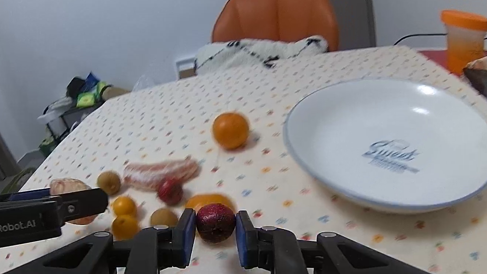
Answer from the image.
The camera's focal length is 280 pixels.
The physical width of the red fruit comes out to 23 millimeters.
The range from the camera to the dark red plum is 128 millimeters.
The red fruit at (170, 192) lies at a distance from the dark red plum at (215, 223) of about 119 millimeters.
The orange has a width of 41 millimeters.
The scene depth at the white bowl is 260 millimeters.
